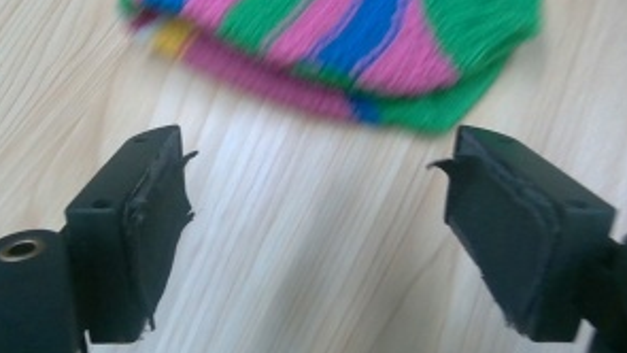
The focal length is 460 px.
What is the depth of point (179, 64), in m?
0.172
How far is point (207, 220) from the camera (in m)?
0.145
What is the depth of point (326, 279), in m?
0.131
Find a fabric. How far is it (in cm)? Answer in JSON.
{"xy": [356, 11], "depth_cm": 15.1}
